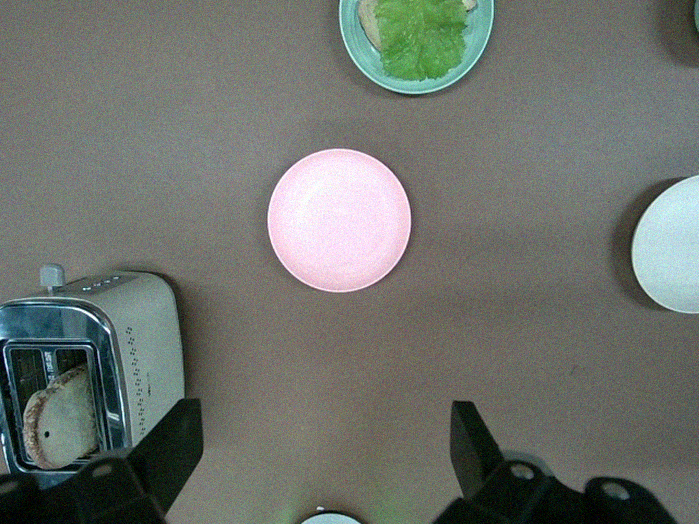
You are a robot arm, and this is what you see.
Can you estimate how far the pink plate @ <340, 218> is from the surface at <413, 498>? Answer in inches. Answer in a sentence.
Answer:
Going straight from the surface at <413, 498> to the pink plate @ <340, 218> covers 18.6 in.
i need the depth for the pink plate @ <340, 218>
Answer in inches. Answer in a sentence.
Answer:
From the lens, the pink plate @ <340, 218> is about 24.0 in away.
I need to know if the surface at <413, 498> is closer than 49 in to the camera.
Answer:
yes
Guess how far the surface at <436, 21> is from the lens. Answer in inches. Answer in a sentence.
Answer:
The surface at <436, 21> appears at a camera distance of 20.9 in.
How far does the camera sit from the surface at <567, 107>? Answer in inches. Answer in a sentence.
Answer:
As far as I can tell, the surface at <567, 107> is 22.8 in from the camera.
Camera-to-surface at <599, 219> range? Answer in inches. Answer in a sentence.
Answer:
The estimated depth of the surface at <599, 219> from the camera is 23.8 in.
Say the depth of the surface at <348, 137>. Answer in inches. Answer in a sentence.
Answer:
Looking through the camera, the surface at <348, 137> is about 23.3 in away.
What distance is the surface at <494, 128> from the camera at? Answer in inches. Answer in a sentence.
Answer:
The distance from the camera to the surface at <494, 128> is 23.0 in.
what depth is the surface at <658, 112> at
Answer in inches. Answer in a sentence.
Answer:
In camera coordinates, the surface at <658, 112> has a depth of 22.7 in.
